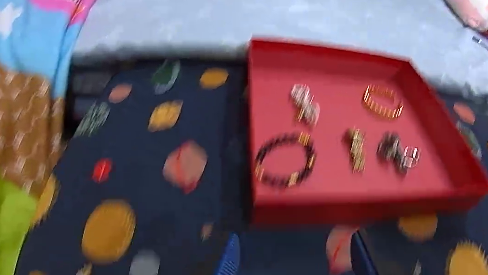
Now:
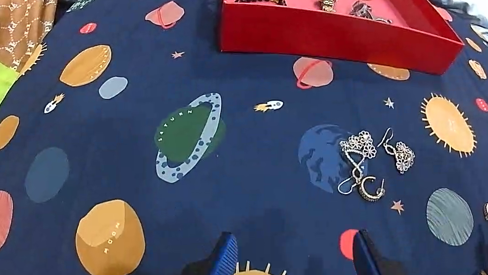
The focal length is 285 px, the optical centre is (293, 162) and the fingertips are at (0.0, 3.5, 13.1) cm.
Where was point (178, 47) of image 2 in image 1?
[205, 217]
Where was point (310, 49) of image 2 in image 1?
[341, 221]
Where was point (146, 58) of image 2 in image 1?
[173, 230]
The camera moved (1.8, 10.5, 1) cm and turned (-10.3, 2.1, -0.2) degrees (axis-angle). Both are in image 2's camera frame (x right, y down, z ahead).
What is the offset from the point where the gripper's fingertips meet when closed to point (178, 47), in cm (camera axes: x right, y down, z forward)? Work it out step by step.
In image 1: (205, 217)
Lens distortion: too large to triangulate
Depth by eye ~ 21.8 cm
Right of the camera ~ -10.0 cm
Down from the camera ~ -9.9 cm
Offset = (right, down, depth) - fingertips = (-10.0, -9.9, 21.8) - (0.0, 3.5, 13.1) = (-10.0, -13.4, 8.7) cm
Between the fingers? no
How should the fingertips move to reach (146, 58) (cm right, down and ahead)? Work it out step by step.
In image 1: (173, 230)
Lens distortion: too large to triangulate
Depth by eye ~ 20.5 cm
Right of the camera ~ -12.4 cm
Down from the camera ~ -8.7 cm
Offset = (right, down, depth) - fingertips = (-12.4, -8.7, 20.5) - (0.0, 3.5, 13.1) = (-12.4, -12.2, 7.4) cm
Between the fingers? no
